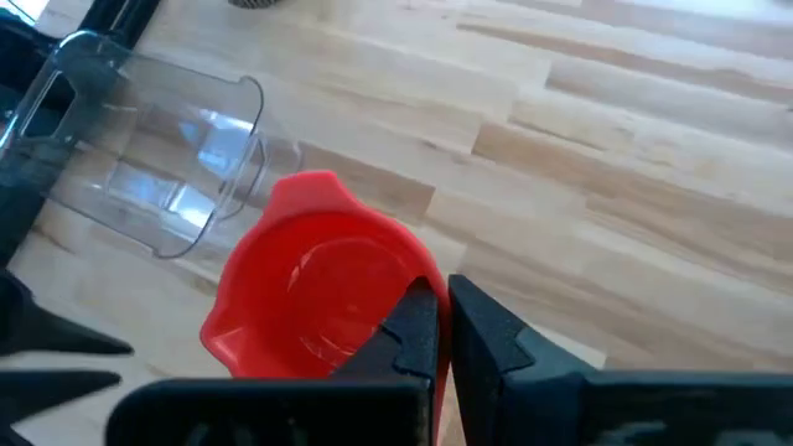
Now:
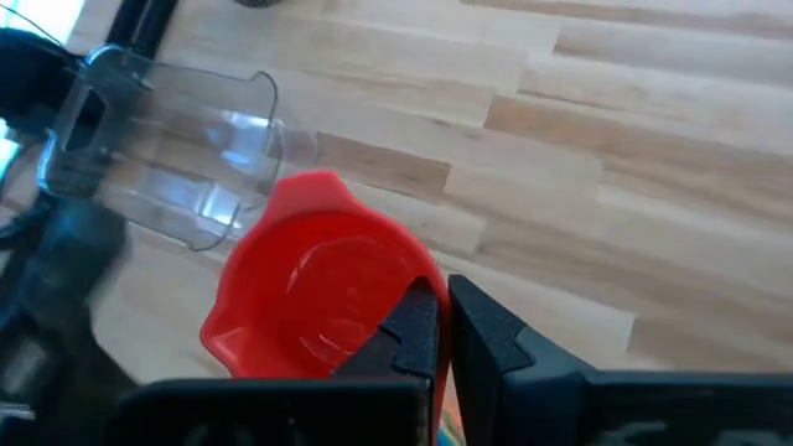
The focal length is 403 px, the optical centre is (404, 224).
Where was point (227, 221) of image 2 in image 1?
[200, 226]
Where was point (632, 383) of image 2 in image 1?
on the gripper
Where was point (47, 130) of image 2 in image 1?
[9, 114]
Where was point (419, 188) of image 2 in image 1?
[401, 209]
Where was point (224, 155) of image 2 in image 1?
[201, 156]
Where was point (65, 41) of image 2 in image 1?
[36, 20]
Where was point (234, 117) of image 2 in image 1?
[213, 117]
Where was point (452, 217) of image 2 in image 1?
[433, 241]
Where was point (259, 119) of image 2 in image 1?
[242, 122]
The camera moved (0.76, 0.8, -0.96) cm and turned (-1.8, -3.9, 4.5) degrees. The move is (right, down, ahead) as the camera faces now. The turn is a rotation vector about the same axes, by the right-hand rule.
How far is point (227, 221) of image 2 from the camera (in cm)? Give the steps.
In image 1: (200, 226)
Lens distortion: small
With the camera's turn undone = (200, 226) rotated by (1.8, 3.9, -4.5) degrees = (234, 228)
Parallax in x = 234 - 227 = 7 px, too small to triangulate
Depth by eye ≈ 46.7 cm
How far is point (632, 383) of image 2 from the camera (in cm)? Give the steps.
In image 1: it moves with the camera, so can't triangulate
Depth by eye ≈ 3.5 cm
